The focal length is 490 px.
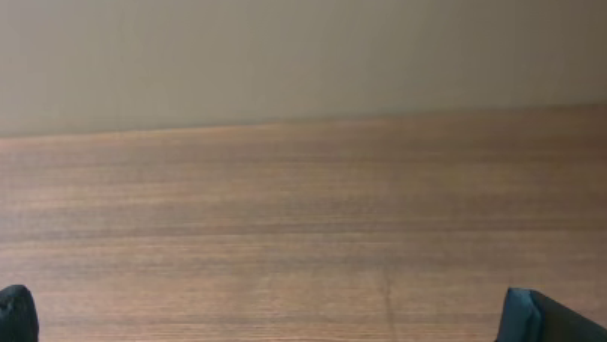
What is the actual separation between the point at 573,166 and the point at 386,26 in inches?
9.91

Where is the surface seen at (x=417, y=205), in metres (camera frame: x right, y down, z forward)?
(0.104, 0.031, 0.459)

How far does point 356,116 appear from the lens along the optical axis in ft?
2.09

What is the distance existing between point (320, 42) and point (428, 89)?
15.3 cm

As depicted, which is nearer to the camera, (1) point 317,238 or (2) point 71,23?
(1) point 317,238

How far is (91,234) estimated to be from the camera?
43.7 centimetres

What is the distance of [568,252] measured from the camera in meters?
0.40

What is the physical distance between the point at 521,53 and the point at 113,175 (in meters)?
0.51

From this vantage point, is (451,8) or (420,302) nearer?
(420,302)

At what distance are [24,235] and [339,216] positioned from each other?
28.9 centimetres

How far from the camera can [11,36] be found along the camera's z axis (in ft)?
1.85

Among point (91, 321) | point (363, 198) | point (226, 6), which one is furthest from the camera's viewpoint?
point (226, 6)

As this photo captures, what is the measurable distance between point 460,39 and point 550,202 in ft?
0.77

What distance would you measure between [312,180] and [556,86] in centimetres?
35.5

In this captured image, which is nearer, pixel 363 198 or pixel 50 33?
pixel 363 198

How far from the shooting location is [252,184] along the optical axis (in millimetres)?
500

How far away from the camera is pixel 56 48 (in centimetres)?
57.5

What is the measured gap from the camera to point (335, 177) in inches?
20.07

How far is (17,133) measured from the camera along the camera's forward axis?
631mm

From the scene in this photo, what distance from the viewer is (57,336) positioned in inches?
13.19

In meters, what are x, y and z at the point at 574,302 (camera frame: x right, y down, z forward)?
(0.185, 0.089, 0.352)

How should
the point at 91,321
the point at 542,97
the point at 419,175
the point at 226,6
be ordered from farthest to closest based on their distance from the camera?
the point at 542,97 > the point at 226,6 > the point at 419,175 > the point at 91,321

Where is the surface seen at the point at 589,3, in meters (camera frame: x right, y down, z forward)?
(0.336, -0.197, 0.577)
